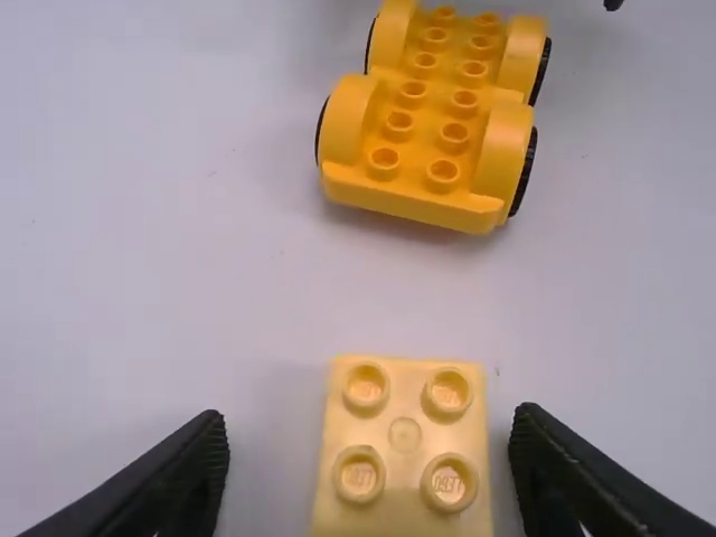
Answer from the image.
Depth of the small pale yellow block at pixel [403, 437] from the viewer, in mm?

82 mm

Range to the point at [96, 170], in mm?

148 mm

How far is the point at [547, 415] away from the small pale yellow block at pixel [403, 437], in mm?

28 mm

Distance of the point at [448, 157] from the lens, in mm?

123 mm

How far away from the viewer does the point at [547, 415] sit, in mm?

84 mm

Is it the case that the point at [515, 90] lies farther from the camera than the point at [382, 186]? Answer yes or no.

Yes

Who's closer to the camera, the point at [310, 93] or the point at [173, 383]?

The point at [173, 383]

